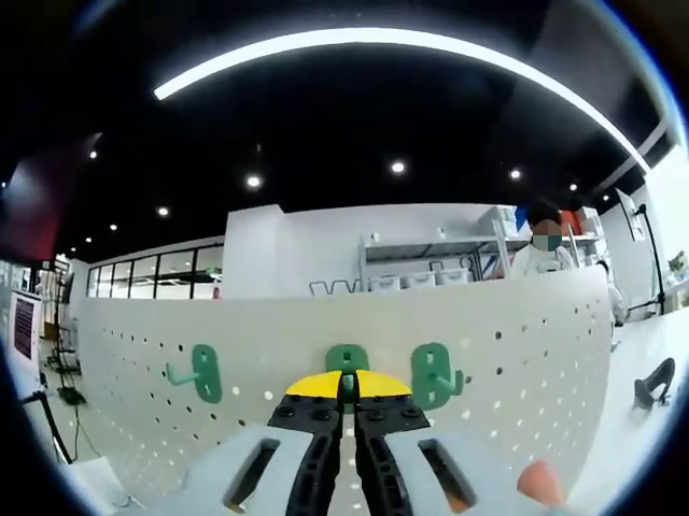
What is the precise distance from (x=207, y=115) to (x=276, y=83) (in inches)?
31.33

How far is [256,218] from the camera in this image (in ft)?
8.720

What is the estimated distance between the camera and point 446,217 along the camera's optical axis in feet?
9.197

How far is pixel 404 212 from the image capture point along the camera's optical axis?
2.829 meters

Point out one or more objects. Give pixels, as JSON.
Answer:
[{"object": "person", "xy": [544, 253]}]

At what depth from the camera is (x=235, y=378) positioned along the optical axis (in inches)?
4.97

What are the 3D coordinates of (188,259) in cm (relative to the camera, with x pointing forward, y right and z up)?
(329.1, -280.0, 11.4)

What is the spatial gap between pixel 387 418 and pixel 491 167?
334.5 centimetres

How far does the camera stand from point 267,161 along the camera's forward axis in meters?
2.357

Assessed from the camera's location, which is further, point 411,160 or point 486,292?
point 411,160

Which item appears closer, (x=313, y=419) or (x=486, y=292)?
(x=313, y=419)

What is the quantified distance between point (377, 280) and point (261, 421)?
1979 mm

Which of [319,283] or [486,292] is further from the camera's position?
[319,283]

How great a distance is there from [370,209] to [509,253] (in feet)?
6.172

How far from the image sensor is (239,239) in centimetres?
256.6

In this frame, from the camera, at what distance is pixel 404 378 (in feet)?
0.403

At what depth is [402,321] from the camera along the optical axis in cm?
13.2

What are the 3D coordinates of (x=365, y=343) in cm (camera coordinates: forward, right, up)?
(13.0, 1.0, -4.6)
